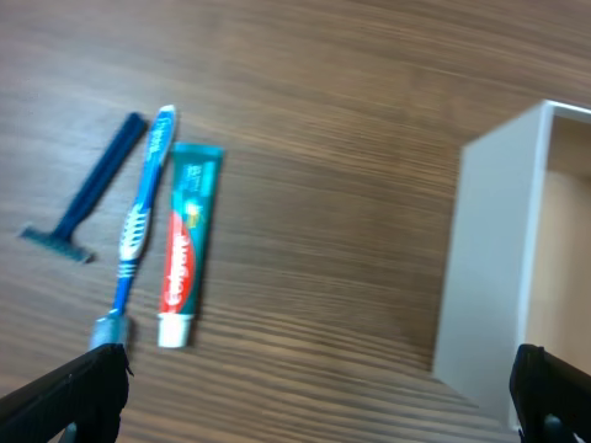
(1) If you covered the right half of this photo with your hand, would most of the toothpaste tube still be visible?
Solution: Yes
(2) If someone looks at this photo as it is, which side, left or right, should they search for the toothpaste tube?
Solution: Left
